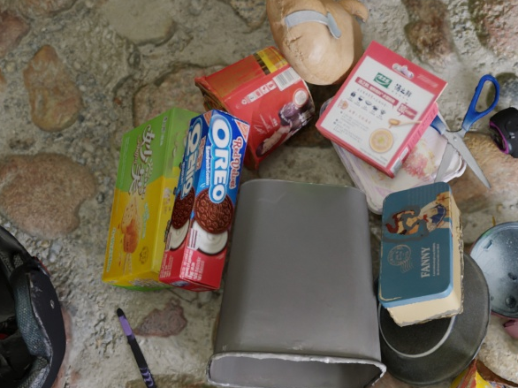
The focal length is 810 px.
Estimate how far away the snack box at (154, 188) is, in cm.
103.2
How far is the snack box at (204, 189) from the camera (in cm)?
94.6
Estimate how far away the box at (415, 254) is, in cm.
93.6
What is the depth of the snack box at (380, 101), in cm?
99.7
